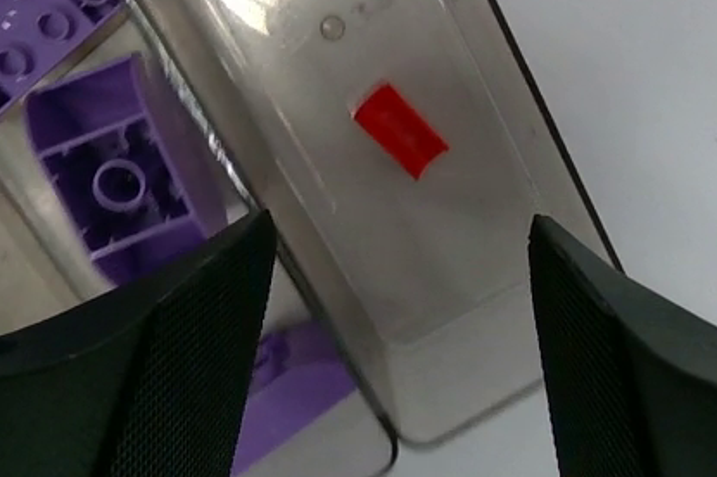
Pretend the robot grabs the single small red brick near 398,128 and brings it to the chunkier purple brick near 120,166. Does the gripper carry it left or right in the frame? Left.
right or left: where does the flat purple brick near 7,16 have to go to get to the chunkier purple brick near 120,166? Right.
Picture-wise, does getting the flat purple brick near 7,16 to the chunkier purple brick near 120,166 require moving it down or up? Down.
Tell me whether the single small red brick near 398,128 needs to go down or up in the image to reach the flat purple brick near 7,16. Up.
